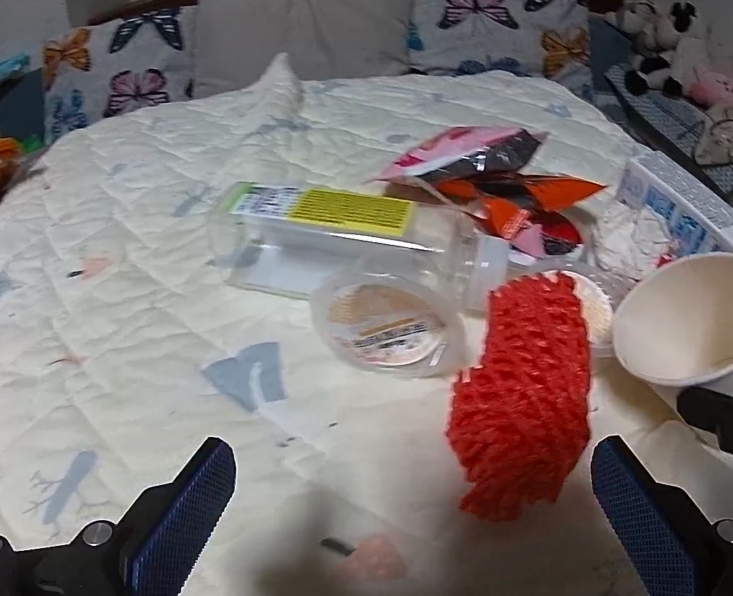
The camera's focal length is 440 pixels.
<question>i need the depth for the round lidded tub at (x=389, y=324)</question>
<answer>Close to 19.3 cm.</answer>
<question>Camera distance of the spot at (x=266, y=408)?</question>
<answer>20.5 cm from the camera.</answer>
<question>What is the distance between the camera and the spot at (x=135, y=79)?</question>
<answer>Depth: 96.6 cm.</answer>
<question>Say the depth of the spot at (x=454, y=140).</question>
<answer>The depth is 27.5 cm.</answer>
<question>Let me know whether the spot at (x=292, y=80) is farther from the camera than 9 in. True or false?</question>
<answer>True</answer>
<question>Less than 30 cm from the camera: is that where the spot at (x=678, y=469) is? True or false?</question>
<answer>True</answer>
